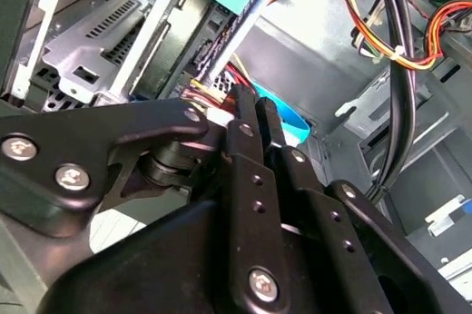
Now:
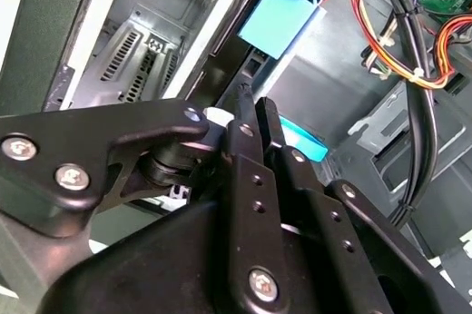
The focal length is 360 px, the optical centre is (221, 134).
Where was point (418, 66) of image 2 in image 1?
[402, 45]
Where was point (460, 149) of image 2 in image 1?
[441, 133]
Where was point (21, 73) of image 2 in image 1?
out of view
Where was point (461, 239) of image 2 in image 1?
[426, 219]
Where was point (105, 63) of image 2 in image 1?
[94, 22]
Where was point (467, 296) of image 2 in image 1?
hidden
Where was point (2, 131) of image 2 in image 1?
on the gripper
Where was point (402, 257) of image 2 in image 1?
on the gripper
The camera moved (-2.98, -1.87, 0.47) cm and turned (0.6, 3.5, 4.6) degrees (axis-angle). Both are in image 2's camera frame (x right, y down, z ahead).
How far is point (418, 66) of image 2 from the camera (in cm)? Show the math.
In image 1: (402, 45)
Lens distortion: small
Without the rotation = (402, 45) rotated by (-0.6, -3.5, -4.6) degrees = (368, 38)
Parallax in x = 368 - 418 = -50 px
Pixels from centre = 368 - 221 = 147 px
Depth = (focal length · move right - pixels from centre · move ahead) / parallax = (360 · (-2.98) - 147 · 0.47) / (-50) = (-1072.8 - 69.09) / (-50) = -1141.89 / (-50) = 22.8 cm
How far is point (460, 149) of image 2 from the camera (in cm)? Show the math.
In image 1: (441, 133)
Lens distortion: small
Without the rotation = (441, 133) rotated by (-0.6, -3.5, -4.6) degrees = (411, 121)
Parallax in x = 411 - 460 = -49 px
Pixels from centre = 411 - 221 = 190 px
Depth = (focal length · move right - pixels from centre · move ahead) / parallax = (360 · (-2.98) - 190 · 0.47) / (-49) = (-1072.8 - 89.3) / (-49) = -1162.1 / (-49) = 23.7 cm
